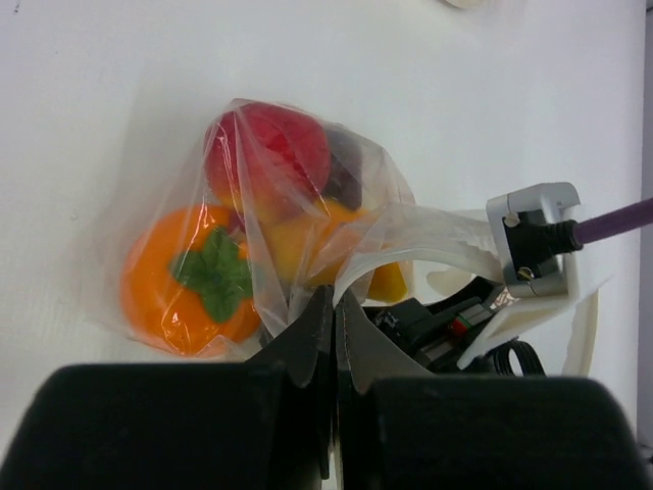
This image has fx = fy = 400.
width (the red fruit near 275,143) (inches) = 2.7
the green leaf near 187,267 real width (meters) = 0.020
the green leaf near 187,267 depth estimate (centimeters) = 20.2
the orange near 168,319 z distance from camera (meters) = 0.195
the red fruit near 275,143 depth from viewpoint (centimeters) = 21.7
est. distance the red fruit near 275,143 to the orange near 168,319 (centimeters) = 10.7
